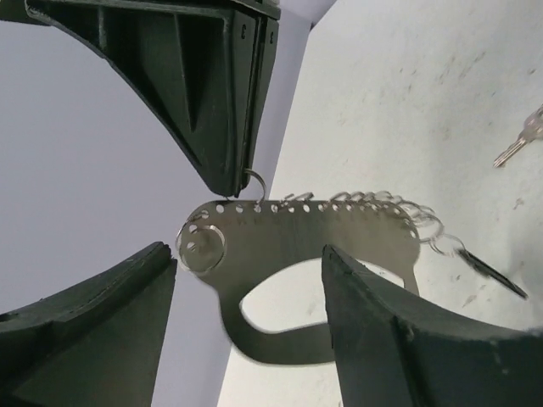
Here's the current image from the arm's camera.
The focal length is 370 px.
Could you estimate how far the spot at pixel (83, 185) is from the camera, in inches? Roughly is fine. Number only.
25

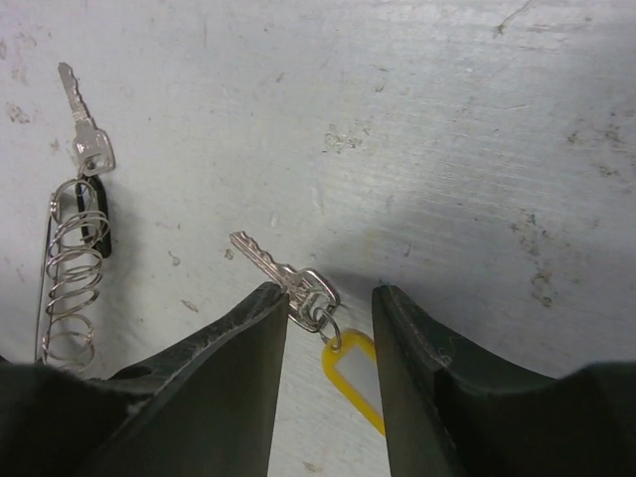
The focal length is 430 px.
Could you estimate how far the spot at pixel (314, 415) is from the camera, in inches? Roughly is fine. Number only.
8

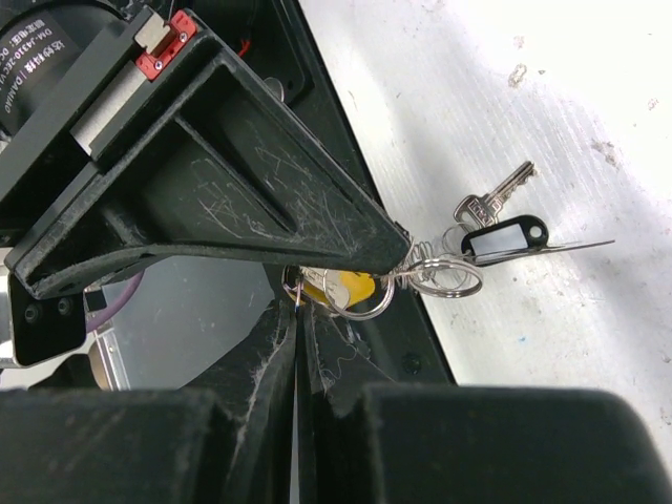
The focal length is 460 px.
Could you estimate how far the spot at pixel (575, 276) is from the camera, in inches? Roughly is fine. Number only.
9

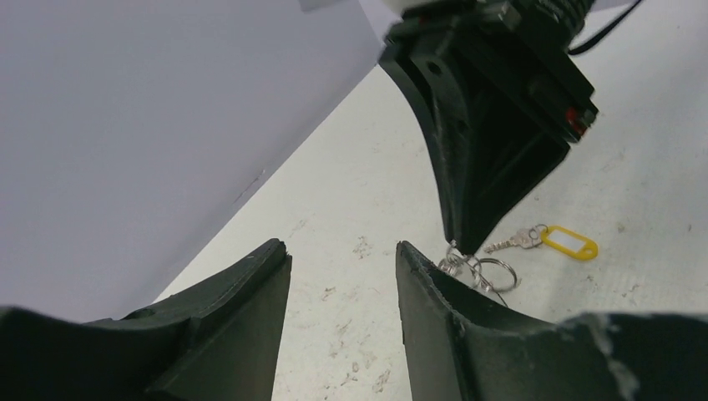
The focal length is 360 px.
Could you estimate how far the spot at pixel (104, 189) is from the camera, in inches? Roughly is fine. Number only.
23

